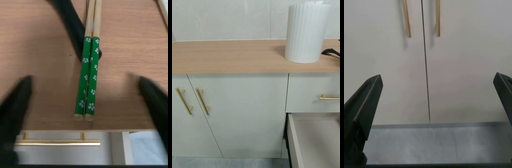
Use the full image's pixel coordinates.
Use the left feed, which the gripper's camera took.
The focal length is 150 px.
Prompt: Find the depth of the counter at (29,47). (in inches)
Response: 6

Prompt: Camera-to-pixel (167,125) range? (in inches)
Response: 4

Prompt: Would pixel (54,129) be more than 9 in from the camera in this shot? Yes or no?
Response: no

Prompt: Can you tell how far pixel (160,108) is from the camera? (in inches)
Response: 4

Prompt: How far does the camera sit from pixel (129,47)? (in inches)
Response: 6

